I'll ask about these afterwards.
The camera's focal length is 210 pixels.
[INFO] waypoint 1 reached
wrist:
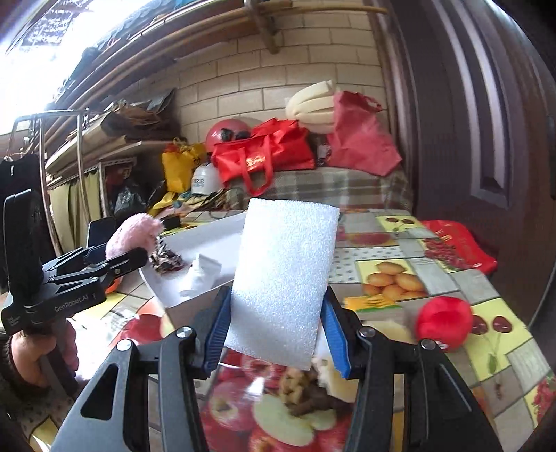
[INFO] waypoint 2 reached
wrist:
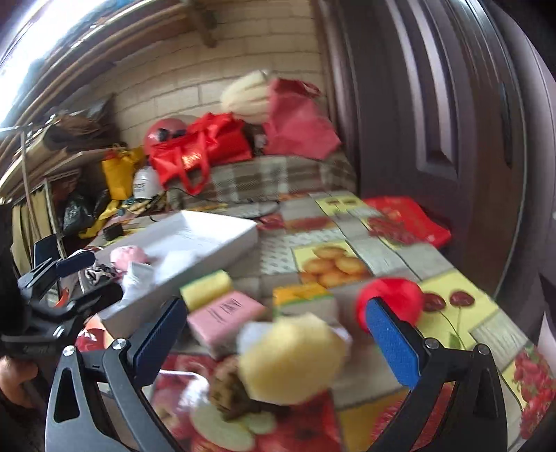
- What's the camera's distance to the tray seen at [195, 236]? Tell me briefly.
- Approximately 44.6 cm.
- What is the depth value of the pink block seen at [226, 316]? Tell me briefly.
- Somewhere near 19.4 cm.
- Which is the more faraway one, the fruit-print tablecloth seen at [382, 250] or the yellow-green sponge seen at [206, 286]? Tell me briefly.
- The more distant is the fruit-print tablecloth.
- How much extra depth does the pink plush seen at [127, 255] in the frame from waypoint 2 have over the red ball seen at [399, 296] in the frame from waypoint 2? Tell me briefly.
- About 14.8 cm further away.
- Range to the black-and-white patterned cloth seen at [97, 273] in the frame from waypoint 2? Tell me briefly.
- It's 26.9 cm away.
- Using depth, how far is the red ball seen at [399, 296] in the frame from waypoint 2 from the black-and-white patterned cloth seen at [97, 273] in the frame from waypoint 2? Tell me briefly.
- They're about 42.8 cm apart.
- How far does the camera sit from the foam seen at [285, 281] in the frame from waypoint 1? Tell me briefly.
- Roughly 10.9 cm.
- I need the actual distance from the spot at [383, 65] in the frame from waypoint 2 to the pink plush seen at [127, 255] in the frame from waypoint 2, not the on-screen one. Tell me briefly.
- My estimate is 100.3 cm.
